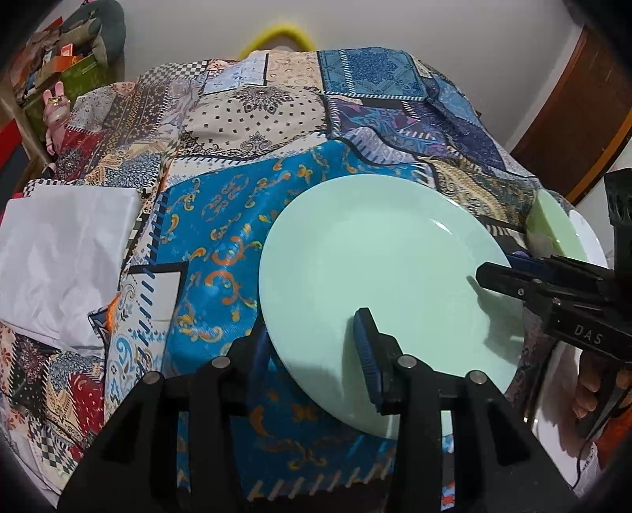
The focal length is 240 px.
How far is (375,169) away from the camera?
0.719 feet

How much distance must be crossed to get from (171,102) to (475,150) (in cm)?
74.0

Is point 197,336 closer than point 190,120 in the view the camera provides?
Yes

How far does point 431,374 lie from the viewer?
0.067 m

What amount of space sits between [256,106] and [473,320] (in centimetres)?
38.6

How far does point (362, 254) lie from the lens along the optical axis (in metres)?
0.150

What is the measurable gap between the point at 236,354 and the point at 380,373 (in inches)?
2.06

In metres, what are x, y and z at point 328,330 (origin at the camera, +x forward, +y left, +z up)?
(0.118, -0.006, -0.038)

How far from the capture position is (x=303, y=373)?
0.324 feet

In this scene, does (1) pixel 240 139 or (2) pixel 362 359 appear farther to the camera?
(1) pixel 240 139

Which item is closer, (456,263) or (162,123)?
(456,263)

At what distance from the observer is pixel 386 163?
0.775ft

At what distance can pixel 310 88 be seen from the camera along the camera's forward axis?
0.429m

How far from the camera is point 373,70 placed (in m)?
0.464

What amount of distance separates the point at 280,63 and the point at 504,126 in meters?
2.123

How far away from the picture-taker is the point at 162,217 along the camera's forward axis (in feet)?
0.549

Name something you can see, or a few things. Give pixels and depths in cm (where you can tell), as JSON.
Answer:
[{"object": "patchwork cloth", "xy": [276, 131], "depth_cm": 33.4}, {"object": "folded white cloth", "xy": [59, 257]}, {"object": "large pale green plate", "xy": [386, 276], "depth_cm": 14.6}, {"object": "brown door", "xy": [585, 114]}]

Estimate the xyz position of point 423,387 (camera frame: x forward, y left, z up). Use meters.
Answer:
(0.062, -0.033, -0.041)
